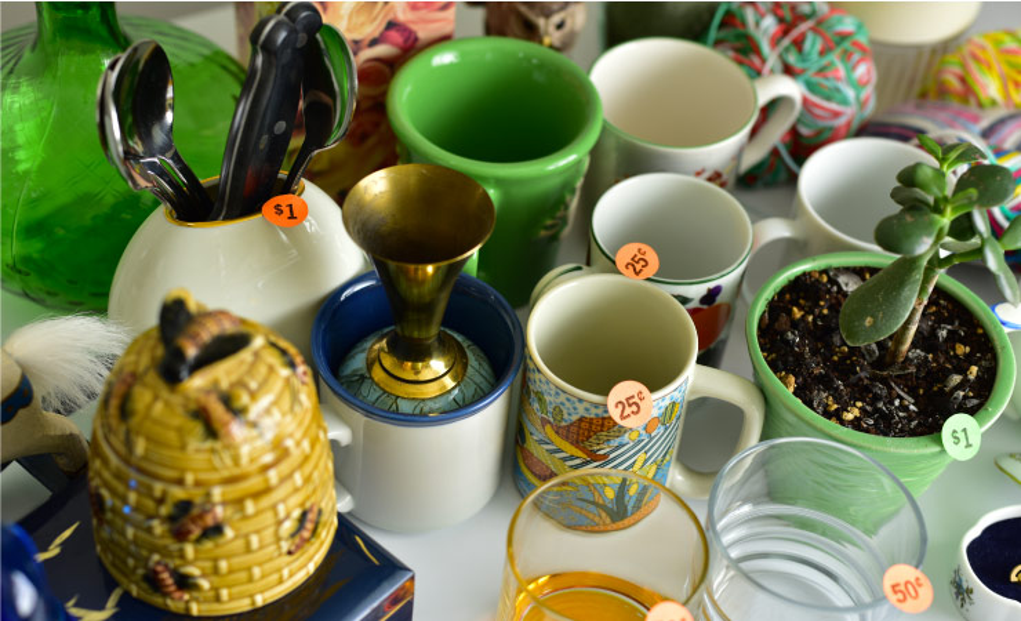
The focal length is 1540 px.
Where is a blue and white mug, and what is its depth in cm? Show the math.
Position in the image: (417, 443)
Opposite edges: (378, 278), (414, 529)
Size in pixels = sqrt((414 - 378)^2 + (529 - 278)^2) = 254 px
Actual size: about 11.8 cm
Depth = focal length * actual size / size in pixels = 1540 * 11.8 / 254 = 71.5 cm
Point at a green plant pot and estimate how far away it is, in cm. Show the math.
Position in the image: (883, 449)
Opposite edges: (748, 349), (996, 416)
Size in pixels = sqrt((996 - 748)^2 + (416 - 349)^2) = 257 px
Actual size: about 11.9 cm
Depth = focal length * actual size / size in pixels = 1540 * 11.9 / 257 = 71.3 cm
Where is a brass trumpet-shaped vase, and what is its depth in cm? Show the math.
Position in the image: (418, 286)
Opposite edges: (415, 413), (418, 164)
Size in pixels = sqrt((418 - 415)^2 + (413 - 164)^2) = 249 px
Actual size: about 11.2 cm
Depth = focal length * actual size / size in pixels = 1540 * 11.2 / 249 = 69.3 cm
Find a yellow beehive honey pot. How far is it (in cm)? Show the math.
Position in the image: (210, 464)
Opposite edges: (202, 307), (218, 613)
Size in pixels = sqrt((218 - 202)^2 + (613 - 307)^2) = 306 px
Actual size: about 11.3 cm
Depth = focal length * actual size / size in pixels = 1540 * 11.3 / 306 = 56.9 cm
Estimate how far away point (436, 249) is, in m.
0.70
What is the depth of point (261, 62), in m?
0.64
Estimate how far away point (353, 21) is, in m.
0.80
